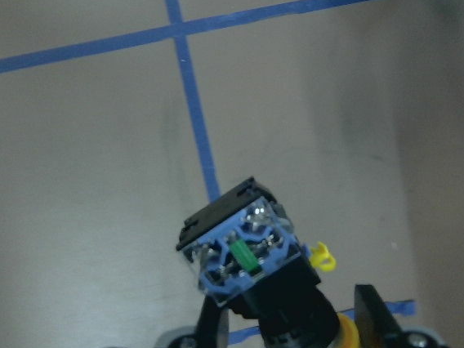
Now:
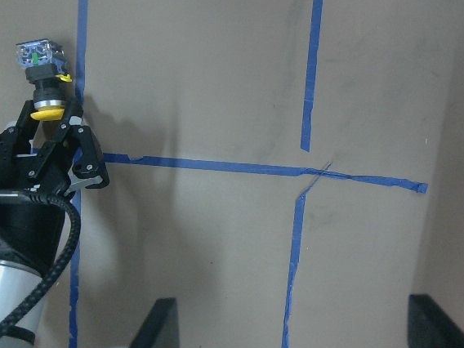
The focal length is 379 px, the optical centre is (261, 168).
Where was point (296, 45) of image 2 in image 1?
[185, 173]
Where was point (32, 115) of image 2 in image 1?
moved
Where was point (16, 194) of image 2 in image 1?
moved
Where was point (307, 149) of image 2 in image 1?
hidden
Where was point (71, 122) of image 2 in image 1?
moved
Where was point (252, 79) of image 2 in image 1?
[139, 235]
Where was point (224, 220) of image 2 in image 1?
out of view
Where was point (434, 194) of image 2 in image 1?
[426, 309]
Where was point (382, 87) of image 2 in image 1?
[315, 194]
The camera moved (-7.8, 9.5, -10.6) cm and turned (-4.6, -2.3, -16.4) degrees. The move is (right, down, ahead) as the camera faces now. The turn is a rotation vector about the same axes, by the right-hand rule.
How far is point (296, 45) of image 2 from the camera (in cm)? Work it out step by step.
In image 1: (185, 173)
Lens distortion: small
Corrected for the turn = (185, 173) rotated by (4.6, 2.3, 16.4) degrees = (206, 124)
Parallax in x = 206 − 296 = -90 px
Pixels from centre = 206 − 261 = -55 px
Depth = (focal length × move right − pixels from centre × move ahead) / parallax = (379 × (-7.8) − (-55) × (-10.6)) / (-90) = (-2956.2 − 583) / (-90) = -3539.2 / (-90) = 39.3 cm
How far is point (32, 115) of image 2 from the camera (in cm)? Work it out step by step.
In image 1: it moved, so can't triangulate
Estimated depth ≈ 36.9 cm
